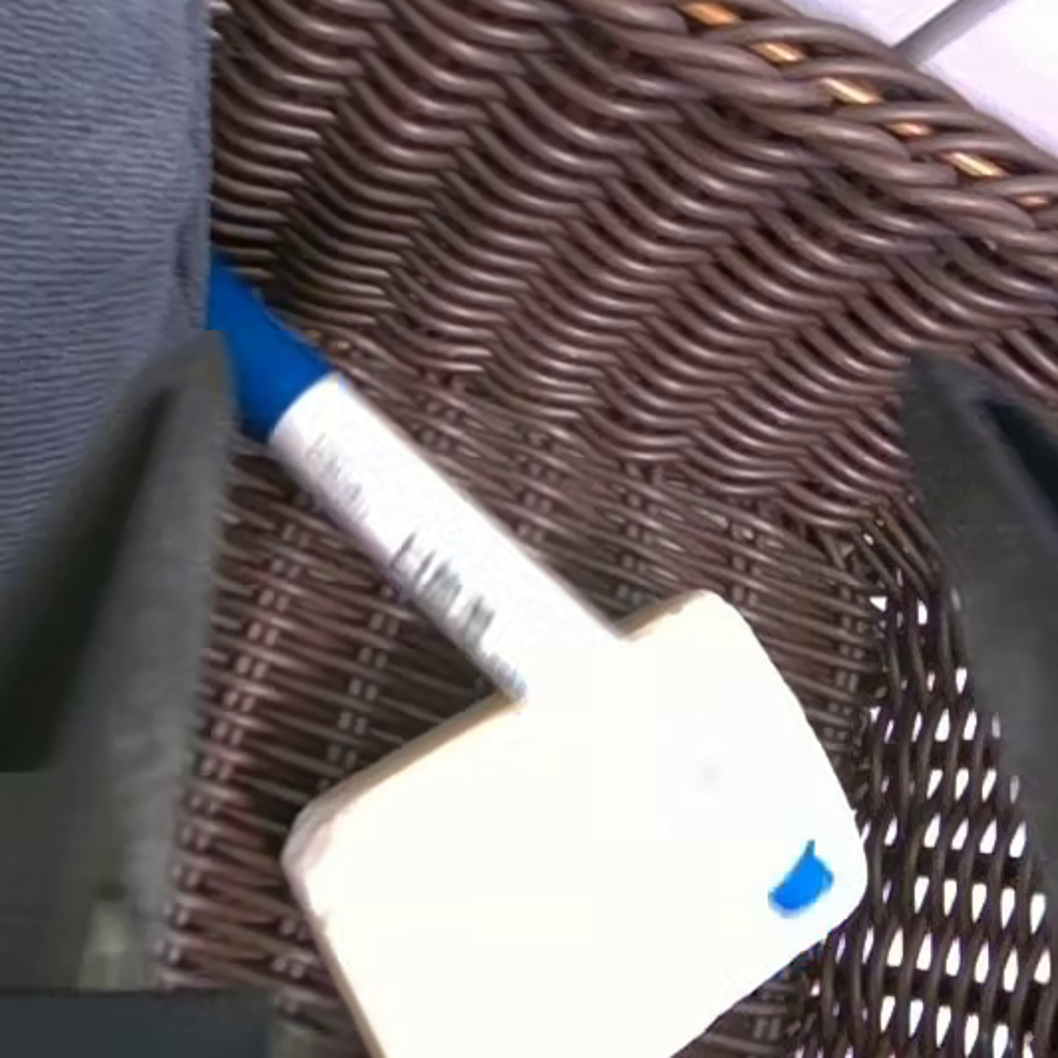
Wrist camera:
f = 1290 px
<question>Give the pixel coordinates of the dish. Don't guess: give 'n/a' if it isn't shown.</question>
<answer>n/a</answer>
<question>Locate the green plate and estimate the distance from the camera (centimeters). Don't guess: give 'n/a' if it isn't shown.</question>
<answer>n/a</answer>
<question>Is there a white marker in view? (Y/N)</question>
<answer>Y</answer>
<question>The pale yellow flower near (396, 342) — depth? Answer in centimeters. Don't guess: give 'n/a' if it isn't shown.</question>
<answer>n/a</answer>
